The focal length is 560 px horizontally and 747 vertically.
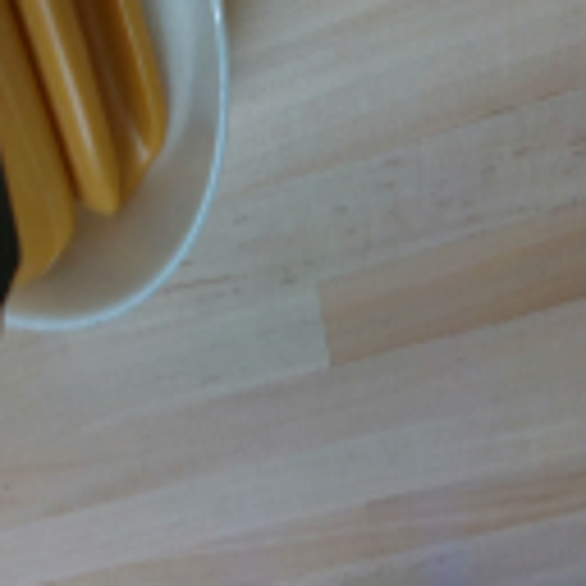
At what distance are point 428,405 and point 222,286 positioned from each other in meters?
0.104

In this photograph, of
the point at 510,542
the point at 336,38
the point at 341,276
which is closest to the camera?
the point at 336,38

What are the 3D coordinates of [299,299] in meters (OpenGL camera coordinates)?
(0.002, -0.003, -0.231)

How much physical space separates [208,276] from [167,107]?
0.201ft

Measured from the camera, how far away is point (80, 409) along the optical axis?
0.842 ft

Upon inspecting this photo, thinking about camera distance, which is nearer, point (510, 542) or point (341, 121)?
point (341, 121)

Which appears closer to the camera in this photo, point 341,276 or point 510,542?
point 341,276

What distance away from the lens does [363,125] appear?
7.79 inches

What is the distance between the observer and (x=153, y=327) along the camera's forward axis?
236 millimetres

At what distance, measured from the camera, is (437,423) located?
0.867 ft

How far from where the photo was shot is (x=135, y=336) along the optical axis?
23.8 cm

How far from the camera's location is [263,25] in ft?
0.596

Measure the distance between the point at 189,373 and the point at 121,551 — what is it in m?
0.104

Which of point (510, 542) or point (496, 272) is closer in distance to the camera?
point (496, 272)

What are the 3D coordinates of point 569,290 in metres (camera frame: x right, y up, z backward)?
(0.112, 0.000, -0.232)

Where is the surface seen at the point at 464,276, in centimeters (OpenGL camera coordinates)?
(6.9, 0.4, -22.8)

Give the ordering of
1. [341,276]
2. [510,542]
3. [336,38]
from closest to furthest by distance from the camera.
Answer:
[336,38]
[341,276]
[510,542]

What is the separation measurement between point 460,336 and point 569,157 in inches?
2.68

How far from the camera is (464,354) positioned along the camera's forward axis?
0.246 m

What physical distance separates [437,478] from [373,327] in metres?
0.081

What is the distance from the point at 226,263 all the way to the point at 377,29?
8.6 cm

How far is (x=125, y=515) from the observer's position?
28.9cm

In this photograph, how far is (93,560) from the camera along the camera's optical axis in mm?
304
